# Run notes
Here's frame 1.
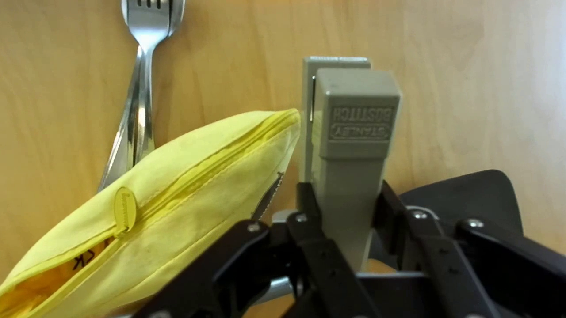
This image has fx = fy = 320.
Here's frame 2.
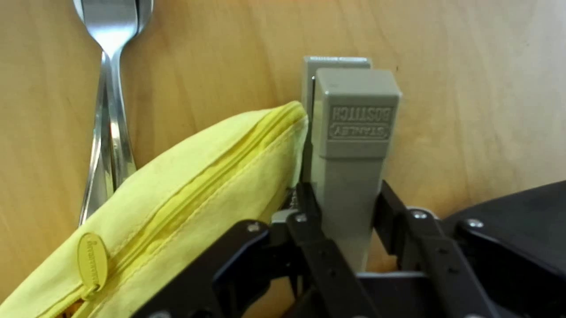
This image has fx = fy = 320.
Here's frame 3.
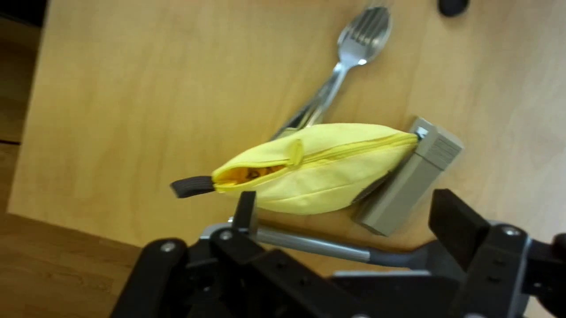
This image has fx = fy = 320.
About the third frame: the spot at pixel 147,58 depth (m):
0.335
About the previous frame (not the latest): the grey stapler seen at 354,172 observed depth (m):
0.138
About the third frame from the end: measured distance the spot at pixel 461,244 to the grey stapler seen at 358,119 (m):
0.059
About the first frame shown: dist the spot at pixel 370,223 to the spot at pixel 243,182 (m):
0.084
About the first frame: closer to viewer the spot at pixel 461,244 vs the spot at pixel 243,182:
spot at pixel 461,244
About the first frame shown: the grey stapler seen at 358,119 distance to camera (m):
0.128
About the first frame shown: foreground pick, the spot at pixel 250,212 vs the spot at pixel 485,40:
spot at pixel 250,212
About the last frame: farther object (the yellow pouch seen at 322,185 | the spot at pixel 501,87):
spot at pixel 501,87
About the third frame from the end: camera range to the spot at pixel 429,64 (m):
0.282
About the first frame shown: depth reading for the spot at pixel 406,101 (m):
0.282
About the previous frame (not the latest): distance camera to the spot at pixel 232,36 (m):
0.192
